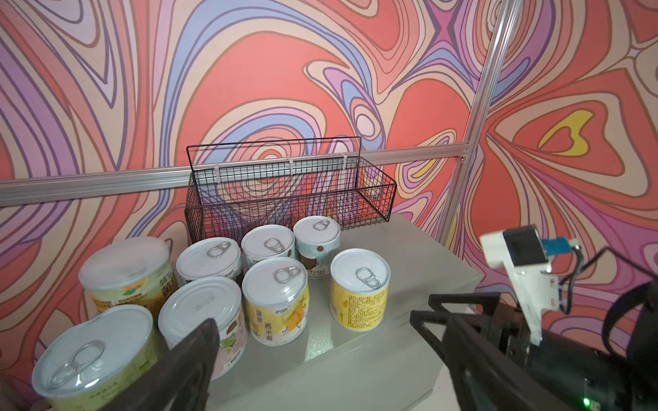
Aligning the TCP with the yellow-labelled can at (360, 270) requires a shift to the right.
Counting only the direction the gripper points, the yellow-labelled can at (360, 270) is ahead of the jaw tips by 16.4 centimeters.
